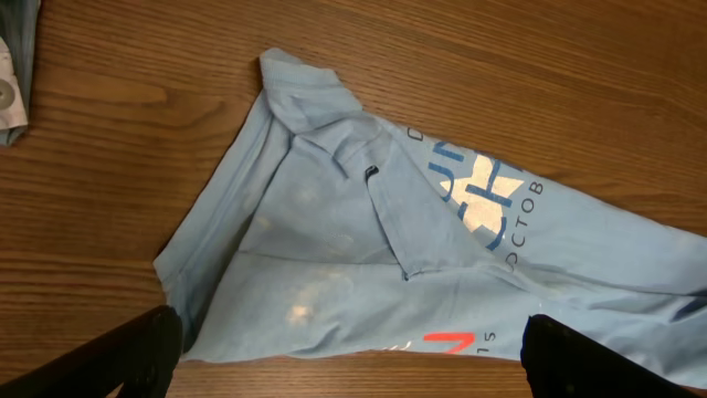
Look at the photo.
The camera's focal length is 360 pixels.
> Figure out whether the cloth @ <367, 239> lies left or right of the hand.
right
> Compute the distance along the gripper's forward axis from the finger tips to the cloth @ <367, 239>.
6.9 inches
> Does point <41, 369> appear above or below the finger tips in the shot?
below
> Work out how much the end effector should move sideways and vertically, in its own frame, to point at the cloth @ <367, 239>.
right 0.4 inches, down 3.3 inches
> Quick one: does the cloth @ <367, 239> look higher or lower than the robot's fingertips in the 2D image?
higher
